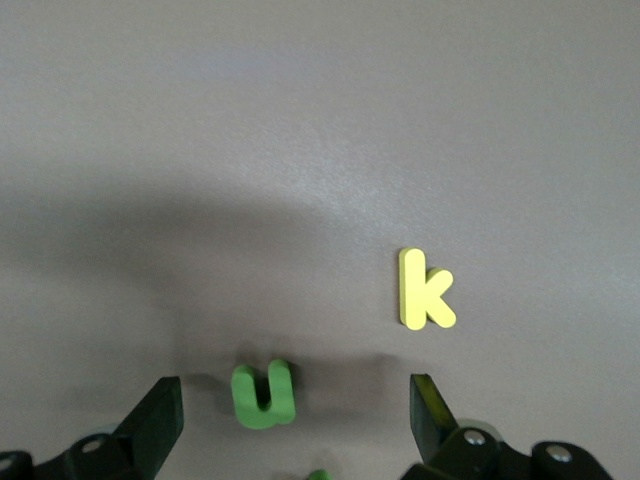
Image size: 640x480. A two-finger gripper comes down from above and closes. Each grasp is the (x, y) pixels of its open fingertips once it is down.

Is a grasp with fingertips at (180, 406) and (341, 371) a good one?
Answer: Yes

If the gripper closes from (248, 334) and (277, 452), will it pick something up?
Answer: Yes

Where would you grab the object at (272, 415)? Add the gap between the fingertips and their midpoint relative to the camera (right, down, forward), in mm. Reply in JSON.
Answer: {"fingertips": [[206, 398], [317, 386]], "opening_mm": 44, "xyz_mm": [-24, 61, 155]}

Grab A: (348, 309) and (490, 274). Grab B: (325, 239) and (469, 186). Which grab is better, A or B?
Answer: A

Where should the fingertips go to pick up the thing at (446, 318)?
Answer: [[372, 293], [469, 281]]

